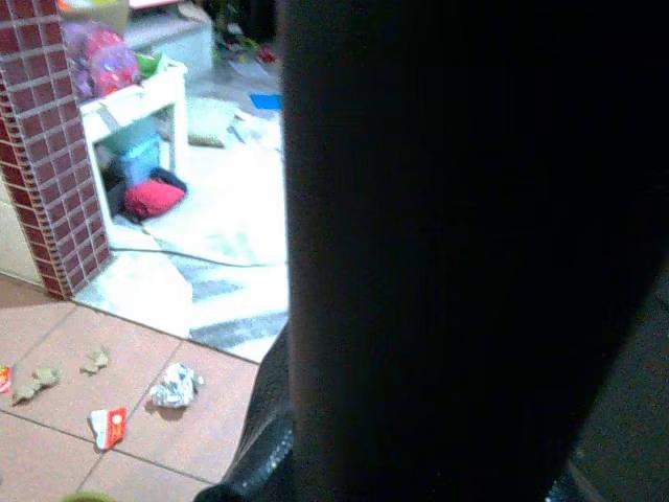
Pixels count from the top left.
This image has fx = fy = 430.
Question: How much jaw opening does the crumpled paper require (millimetres)? No need to be exact. Reply in plain English.
Answer: The estimated width of the crumpled paper is 95 millimetres.

Question: how far is the red-white wrapper from the crumpled paper in real life
Report lengths in millimetres. No need to be exact. Reply in plain English.
Answer: The segment joining the crumpled paper and the red-white wrapper has a length of 139 millimetres.

Question: Report the depth value at the red-white wrapper. Report lengths in millimetres. No need to be exact. Reply in plain English.
Answer: Judging by eye, the red-white wrapper is 847 millimetres from the camera.

Question: What's the depth to the crumpled paper (millimetres)? No need to be exact. Reply in plain English.
Answer: From where the picture was taken, the crumpled paper is about 903 millimetres away.

